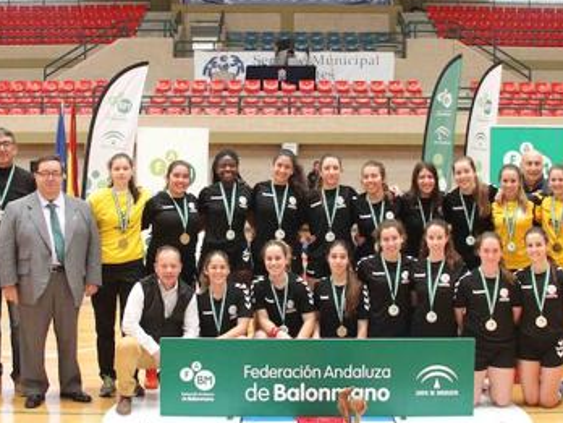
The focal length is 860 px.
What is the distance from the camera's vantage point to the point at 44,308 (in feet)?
19.0

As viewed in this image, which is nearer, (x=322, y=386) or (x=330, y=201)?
(x=322, y=386)

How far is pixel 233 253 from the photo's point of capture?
6506 mm

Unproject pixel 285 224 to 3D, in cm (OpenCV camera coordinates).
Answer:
(3, 10, 656)

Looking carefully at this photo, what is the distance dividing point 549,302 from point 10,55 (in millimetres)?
20954

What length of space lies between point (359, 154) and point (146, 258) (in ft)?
40.3

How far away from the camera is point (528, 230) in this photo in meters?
6.20

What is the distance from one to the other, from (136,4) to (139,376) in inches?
896

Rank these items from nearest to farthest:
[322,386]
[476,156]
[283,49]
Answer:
[322,386]
[476,156]
[283,49]

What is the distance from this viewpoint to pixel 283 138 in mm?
17844

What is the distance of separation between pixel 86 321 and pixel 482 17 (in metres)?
20.3

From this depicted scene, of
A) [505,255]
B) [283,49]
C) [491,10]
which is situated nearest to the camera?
[505,255]

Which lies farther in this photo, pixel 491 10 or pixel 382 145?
pixel 491 10

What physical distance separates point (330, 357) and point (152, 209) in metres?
1.70

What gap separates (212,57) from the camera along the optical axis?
21.6 metres

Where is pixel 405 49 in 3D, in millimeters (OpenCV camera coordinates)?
(3235, -4236, 22453)

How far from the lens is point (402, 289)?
19.7 ft

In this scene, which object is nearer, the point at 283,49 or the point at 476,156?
the point at 476,156

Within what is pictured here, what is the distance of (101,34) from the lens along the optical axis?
81.0 ft

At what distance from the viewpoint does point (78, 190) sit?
40.1ft

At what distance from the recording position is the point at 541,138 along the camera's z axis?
36.3 ft

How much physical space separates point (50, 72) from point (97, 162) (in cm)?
1419

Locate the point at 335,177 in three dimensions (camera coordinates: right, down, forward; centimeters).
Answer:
(40, -25, 643)
